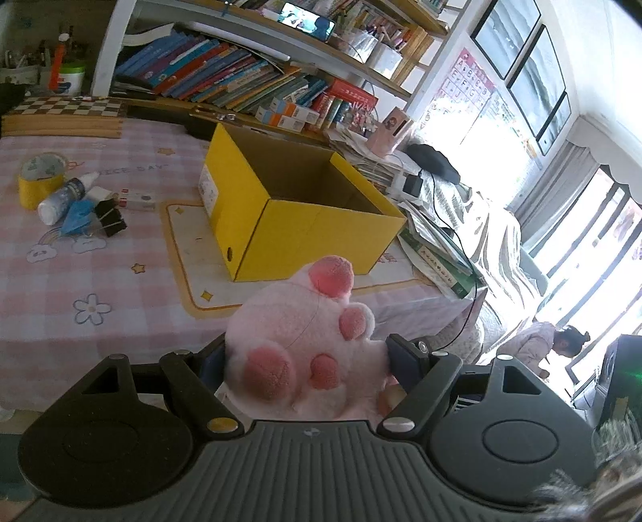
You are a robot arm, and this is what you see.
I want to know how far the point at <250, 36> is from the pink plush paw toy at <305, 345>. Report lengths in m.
~0.888 metres.

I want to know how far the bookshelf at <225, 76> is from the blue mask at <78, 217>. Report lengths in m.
~0.615 metres.

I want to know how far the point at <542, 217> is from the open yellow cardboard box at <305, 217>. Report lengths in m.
~3.882 metres.

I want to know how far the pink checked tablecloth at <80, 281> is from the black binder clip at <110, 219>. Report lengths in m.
~0.084 metres.

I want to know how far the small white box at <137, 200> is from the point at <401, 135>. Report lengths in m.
~0.760 metres.

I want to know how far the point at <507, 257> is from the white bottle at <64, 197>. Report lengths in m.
~2.881 metres.

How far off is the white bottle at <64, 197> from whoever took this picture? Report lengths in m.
~0.265 metres.

